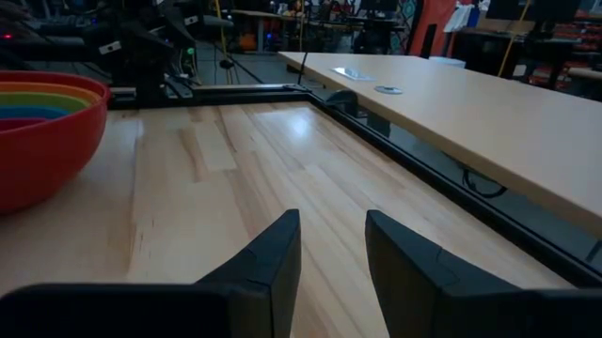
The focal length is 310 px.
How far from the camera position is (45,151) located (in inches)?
11.13

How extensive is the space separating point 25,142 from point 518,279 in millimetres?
471

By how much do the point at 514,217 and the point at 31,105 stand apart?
636mm

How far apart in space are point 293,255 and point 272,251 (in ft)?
0.051

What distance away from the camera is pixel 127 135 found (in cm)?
51.6

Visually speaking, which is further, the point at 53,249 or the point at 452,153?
the point at 452,153

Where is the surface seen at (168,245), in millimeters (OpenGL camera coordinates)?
(-128, -72, -292)

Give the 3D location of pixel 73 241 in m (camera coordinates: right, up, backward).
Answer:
(-0.215, -0.068, -0.284)

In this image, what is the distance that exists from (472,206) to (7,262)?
0.487m

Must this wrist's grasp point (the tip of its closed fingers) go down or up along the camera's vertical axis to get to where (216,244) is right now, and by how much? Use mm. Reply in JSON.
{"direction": "down", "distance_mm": 55}

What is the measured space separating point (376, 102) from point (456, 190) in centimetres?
33.6

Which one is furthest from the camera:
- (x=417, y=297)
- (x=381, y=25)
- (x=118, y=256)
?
(x=381, y=25)

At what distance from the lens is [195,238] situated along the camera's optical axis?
303 mm

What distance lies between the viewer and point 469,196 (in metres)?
0.393

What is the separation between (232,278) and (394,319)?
0.046 meters

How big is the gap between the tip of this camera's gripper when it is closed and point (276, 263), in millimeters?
45

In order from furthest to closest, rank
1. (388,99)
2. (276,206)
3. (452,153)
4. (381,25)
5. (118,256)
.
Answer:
(381,25), (388,99), (452,153), (276,206), (118,256)

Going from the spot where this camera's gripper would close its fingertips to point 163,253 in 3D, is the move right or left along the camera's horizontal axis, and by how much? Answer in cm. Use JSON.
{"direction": "left", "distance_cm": 14.0}

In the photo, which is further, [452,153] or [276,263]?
[452,153]

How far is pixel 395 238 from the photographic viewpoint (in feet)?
0.267

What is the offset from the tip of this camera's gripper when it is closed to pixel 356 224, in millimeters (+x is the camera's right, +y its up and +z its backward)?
(52, -44, -237)

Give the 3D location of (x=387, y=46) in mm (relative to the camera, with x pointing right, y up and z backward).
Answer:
(1261, 1834, -4479)

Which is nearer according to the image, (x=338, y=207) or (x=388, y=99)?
(x=338, y=207)

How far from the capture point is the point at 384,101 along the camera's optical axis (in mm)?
700

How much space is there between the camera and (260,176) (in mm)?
428

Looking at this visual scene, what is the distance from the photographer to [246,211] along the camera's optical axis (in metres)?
0.350

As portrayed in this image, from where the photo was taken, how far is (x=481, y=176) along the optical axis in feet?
1.559
